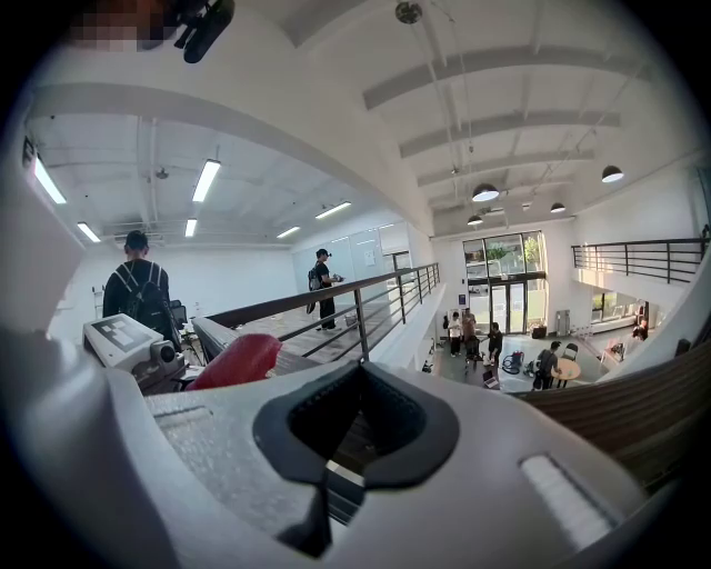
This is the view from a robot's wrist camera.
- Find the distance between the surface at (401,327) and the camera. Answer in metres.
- About 2.50 meters.
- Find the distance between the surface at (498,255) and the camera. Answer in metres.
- About 5.65 meters.
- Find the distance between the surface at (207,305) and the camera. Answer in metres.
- About 4.15 meters.
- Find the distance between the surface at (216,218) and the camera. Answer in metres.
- About 4.12 meters.
